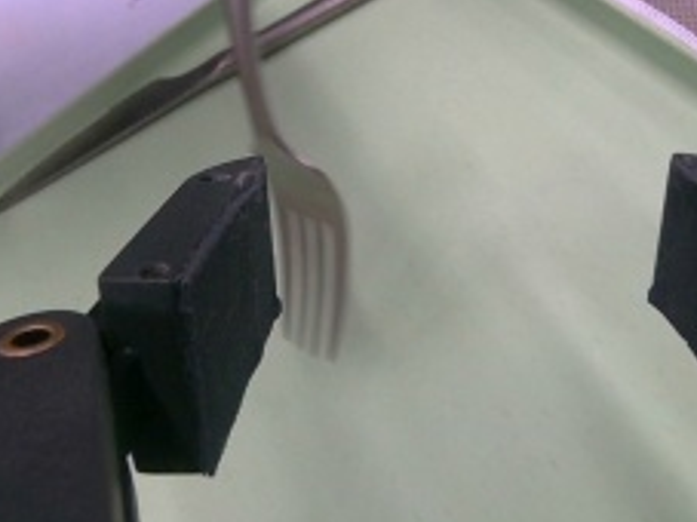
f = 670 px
<question>camera to pixel column 575, row 290 longer than camera to the knife seen at column 213, row 72?</question>
<answer>no</answer>
<question>How far from the camera would you say pixel column 142, row 69 is, in millimetres? No need to be exact. Answer in a sentence.</question>
<answer>The distance between the camera and pixel column 142, row 69 comes out to 287 mm.</answer>
<question>How much is the distance from pixel column 179, row 253 to the knife seen at column 213, row 72, in millimetres? No need to be exact. Answer in a sentence.</question>
<answer>The estimated distance from the knife seen at column 213, row 72 to pixel column 179, row 253 is 212 mm.</answer>
<question>Of pixel column 179, row 253 and pixel column 268, row 4, which is a longer way from the camera? Answer in a sentence.</question>
<answer>Measured from the camera, the farther of pixel column 179, row 253 and pixel column 268, row 4 is pixel column 268, row 4.</answer>
<question>Okay, how far behind pixel column 109, row 403 does pixel column 241, row 268 sit, in millimetres? No need to be exact. Answer in a sentence.</question>
<answer>Pixel column 241, row 268 is farther from the camera than pixel column 109, row 403 by 25 mm.</answer>
